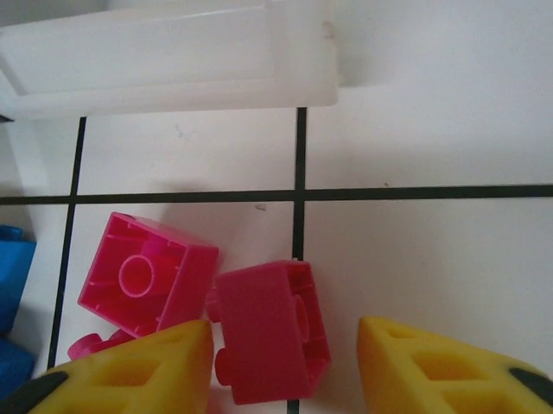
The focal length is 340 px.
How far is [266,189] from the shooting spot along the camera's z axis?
120 millimetres

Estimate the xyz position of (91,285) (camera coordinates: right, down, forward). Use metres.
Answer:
(-0.059, 0.024, 0.107)

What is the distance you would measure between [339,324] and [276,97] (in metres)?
0.071

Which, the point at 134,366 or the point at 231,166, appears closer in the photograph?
the point at 134,366

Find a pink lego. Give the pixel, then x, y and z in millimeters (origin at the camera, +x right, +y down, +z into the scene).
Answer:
[263,324], at (-3, 27, 81)

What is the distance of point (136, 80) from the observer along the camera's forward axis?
0.101 metres

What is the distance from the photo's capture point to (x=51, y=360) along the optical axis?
13.6cm

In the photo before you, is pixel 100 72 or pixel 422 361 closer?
pixel 422 361

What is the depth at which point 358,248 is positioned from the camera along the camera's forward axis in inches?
4.26

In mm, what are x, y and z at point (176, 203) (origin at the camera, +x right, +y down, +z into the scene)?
(-38, -3, 130)

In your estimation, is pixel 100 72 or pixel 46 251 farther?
pixel 46 251

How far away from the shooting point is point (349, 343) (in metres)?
0.105

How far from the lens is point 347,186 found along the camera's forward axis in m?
0.112

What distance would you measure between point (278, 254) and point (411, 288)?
0.141ft

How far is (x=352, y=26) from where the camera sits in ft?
0.395

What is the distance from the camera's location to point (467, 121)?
0.105 metres

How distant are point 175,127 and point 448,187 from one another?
101 millimetres

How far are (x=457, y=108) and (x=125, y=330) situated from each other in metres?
0.122
